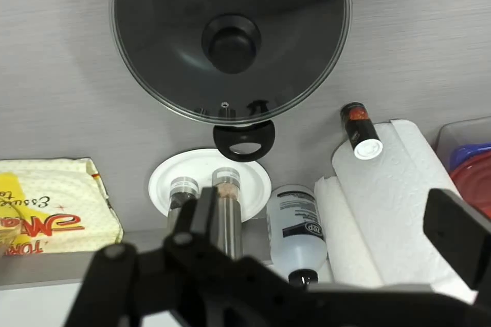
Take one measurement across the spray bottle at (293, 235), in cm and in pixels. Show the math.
Real size ≈ 9.5 cm
Edge pixels: (269, 239), (322, 232)
Apparent size = √((322 − 269)² + (239 − 232)²) = 53 px
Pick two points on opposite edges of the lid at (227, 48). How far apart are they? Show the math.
Real size ≈ 24.5 cm
Edge pixels: (119, 48), (341, 48)
Apparent size = 341 − 119 = 222 px
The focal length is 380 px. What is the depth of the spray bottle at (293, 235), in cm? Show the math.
Depth = focal length × real size ÷ apparent size = 380 × 9.5 ÷ 53 = 68.1 cm
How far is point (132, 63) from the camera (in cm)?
42.5
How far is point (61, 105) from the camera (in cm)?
59.1
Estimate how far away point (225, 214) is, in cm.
63.2
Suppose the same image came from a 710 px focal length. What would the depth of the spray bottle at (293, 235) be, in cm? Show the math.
Depth = focal length × real size ÷ apparent size = 710 × 9.5 ÷ 53 = 127.3 cm
